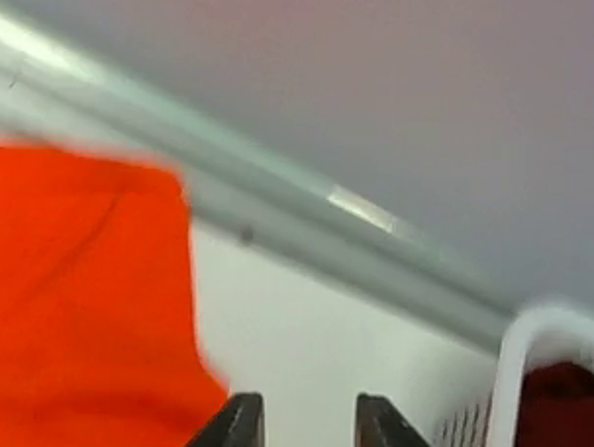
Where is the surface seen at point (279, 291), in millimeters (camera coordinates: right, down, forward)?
(-10, 38, 427)

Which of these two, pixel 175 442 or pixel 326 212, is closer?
pixel 175 442

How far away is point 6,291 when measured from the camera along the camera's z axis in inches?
13.99

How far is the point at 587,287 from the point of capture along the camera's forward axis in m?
0.470

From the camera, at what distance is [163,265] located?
1.304ft

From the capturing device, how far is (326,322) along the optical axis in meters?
0.432

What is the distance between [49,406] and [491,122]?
0.239 meters

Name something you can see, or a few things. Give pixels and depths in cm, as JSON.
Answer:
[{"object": "metal rail", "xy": [277, 214], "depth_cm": 44.6}]

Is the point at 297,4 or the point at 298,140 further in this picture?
the point at 298,140

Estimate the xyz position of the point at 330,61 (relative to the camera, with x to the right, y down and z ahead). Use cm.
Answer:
(1.5, -7.1, 35.0)

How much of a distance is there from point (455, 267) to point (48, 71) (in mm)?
261

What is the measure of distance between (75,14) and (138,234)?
0.354 ft

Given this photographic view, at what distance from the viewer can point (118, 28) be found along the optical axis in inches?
14.65

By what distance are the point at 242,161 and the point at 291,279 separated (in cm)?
7.1

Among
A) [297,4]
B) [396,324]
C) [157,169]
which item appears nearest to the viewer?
[297,4]

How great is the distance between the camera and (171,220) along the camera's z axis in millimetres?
407

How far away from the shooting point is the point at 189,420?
0.372m

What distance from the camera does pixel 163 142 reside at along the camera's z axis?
1.393 feet
